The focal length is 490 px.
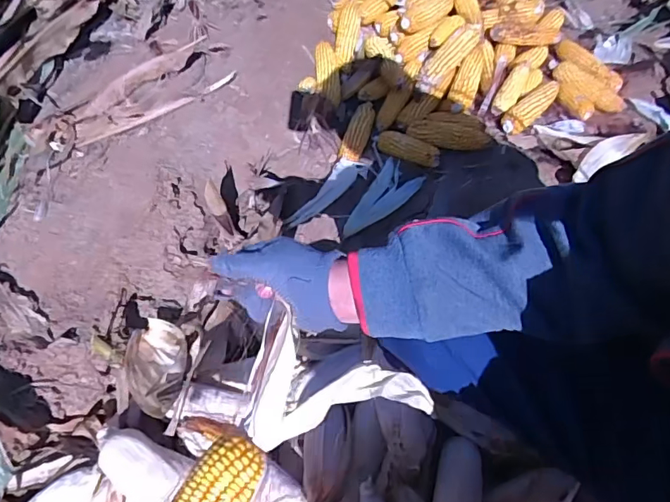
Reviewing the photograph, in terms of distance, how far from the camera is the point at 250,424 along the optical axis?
1.295 ft

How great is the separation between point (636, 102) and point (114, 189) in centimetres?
111.5

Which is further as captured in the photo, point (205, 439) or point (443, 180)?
point (443, 180)

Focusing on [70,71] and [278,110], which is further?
[70,71]

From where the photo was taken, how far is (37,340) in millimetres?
770

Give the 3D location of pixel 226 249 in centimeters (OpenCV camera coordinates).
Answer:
(-19.4, -0.3, 88.8)

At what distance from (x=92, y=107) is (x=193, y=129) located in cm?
27.4

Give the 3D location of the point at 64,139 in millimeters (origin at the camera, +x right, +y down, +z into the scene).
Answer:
(-556, -230, 1040)

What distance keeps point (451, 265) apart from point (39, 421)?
0.670 metres

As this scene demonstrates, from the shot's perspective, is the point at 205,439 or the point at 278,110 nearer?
the point at 205,439

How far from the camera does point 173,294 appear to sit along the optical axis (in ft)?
2.802

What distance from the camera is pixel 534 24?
3.803 feet

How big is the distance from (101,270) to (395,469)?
565mm

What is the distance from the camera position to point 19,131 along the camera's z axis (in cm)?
108.5

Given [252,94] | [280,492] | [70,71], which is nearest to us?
[280,492]

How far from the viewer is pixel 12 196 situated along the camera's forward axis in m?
0.956

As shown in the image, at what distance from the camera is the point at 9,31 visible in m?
1.134

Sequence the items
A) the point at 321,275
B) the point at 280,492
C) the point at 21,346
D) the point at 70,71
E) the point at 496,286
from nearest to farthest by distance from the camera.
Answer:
the point at 496,286, the point at 321,275, the point at 280,492, the point at 21,346, the point at 70,71

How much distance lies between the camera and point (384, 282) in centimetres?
38.5

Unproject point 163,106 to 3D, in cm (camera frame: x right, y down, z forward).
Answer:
(-35.6, -30.2, 104.2)

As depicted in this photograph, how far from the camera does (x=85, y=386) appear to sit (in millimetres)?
767

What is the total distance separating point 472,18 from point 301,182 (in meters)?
0.567

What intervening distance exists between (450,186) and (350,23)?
497 millimetres
